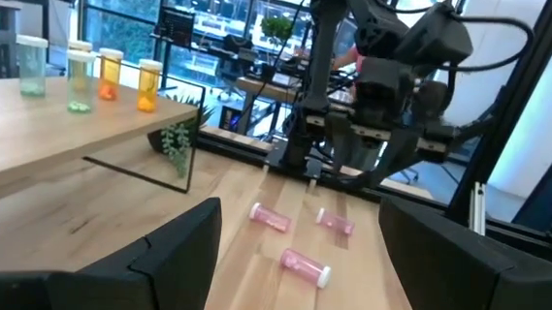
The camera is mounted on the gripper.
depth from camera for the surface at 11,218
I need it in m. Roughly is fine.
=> 0.36m
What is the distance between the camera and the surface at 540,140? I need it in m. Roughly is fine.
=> 3.50m
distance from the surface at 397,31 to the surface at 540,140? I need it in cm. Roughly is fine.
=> 415cm
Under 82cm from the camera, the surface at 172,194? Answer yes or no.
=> yes
